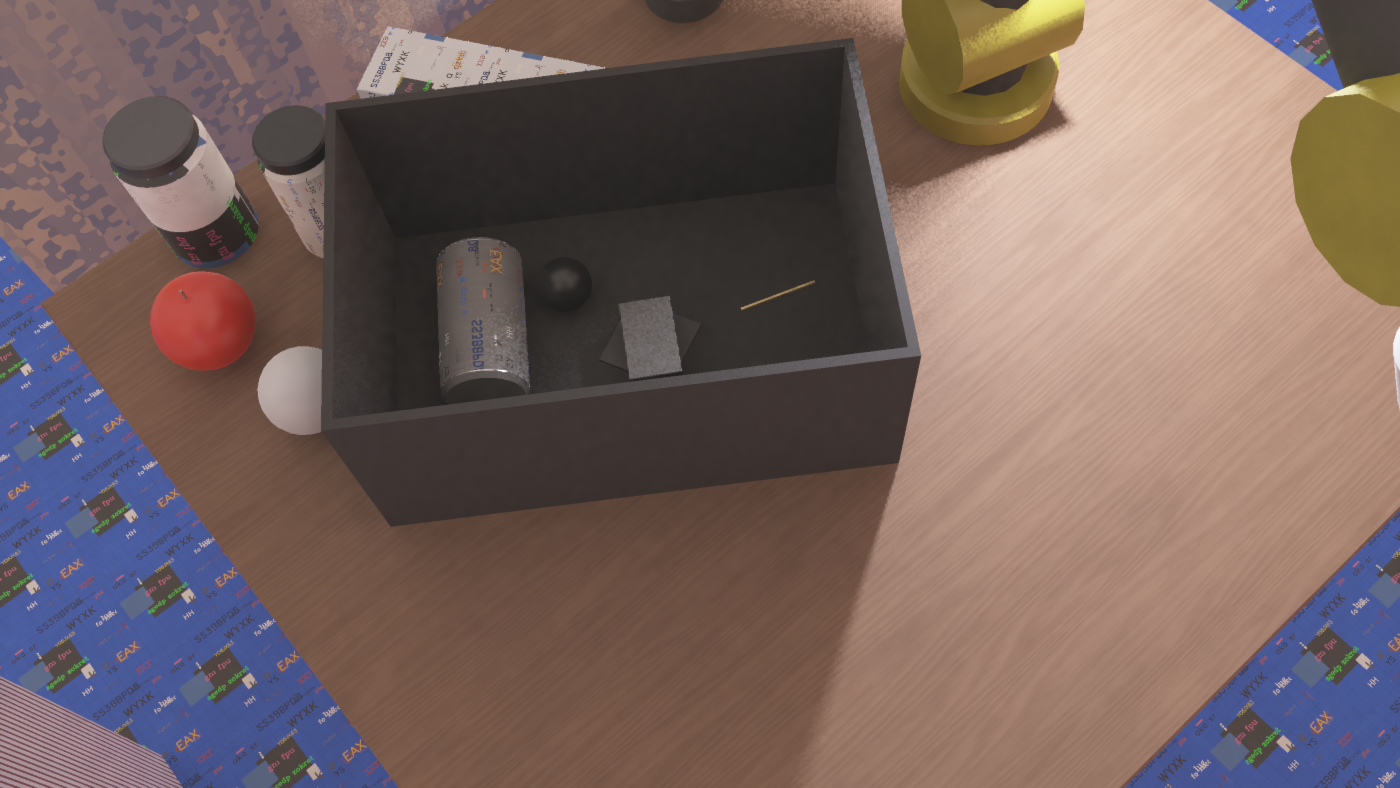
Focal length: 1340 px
[request] What depth does the camera see point (x=652, y=70) at?
[reply] 953 mm.
[request] Distance of the block at (x=650, y=339) from camera < 1600 mm? Reply YES or NO.
[reply] YES.
[request] Give me the depth of the jar at (x=180, y=181).
[reply] 997 mm.
[request] Which object, point (x=1309, y=189) or the ball at (x=293, y=390), has more distance to the camera?
[reply] The ball at (x=293, y=390).
[request] Please tell me the depth of point (x=919, y=1) as seen from the camera.
[reply] 1049 mm.
[request] Point (x=652, y=70) is how far from the ball at (x=293, y=390)?
[reply] 348 mm.
[request] Tell me how far it is between the jar at (x=180, y=181) and point (x=402, y=295).
[reply] 186 mm.
[request] How far does the camera sit from point (x=858, y=184)?
[reply] 972 mm.
